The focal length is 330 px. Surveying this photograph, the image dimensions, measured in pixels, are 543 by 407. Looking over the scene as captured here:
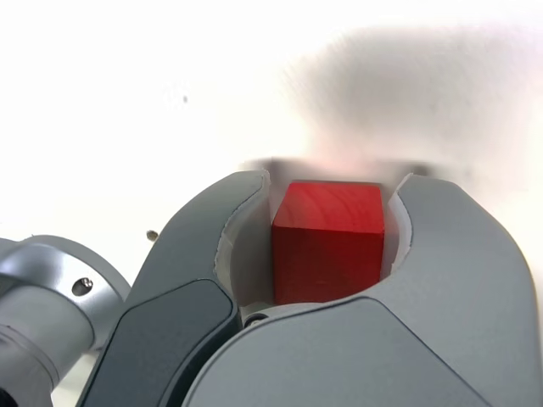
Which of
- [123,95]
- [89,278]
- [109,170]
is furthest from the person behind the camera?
[89,278]

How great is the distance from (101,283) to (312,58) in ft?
0.617

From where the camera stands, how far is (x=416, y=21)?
0.119 m

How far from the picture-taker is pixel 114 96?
0.161m

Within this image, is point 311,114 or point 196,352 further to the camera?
point 311,114

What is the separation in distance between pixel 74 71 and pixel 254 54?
3.61 inches

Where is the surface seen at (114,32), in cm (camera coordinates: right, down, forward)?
(-6.9, -7.6, 14.6)

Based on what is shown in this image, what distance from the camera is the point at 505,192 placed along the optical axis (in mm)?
140

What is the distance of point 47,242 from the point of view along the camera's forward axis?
215mm

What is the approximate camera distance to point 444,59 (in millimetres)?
123

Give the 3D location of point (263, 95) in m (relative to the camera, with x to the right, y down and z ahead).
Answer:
(-0.002, -0.047, 0.144)

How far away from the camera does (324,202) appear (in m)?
0.135

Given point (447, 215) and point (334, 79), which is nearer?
point (447, 215)

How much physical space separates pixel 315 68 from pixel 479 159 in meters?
0.078

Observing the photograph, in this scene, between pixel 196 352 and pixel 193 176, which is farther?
pixel 193 176

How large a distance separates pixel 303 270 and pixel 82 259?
0.160m

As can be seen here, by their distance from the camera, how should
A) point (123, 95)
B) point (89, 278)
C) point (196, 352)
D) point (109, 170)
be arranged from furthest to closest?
point (89, 278), point (109, 170), point (123, 95), point (196, 352)

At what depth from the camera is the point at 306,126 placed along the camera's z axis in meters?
0.147

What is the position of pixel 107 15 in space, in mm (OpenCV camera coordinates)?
(-71, -82, 143)

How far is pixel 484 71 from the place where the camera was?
0.121 meters

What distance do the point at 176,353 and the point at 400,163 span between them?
0.397 feet

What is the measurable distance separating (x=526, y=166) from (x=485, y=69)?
4.4 centimetres

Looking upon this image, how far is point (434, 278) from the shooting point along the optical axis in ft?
0.212
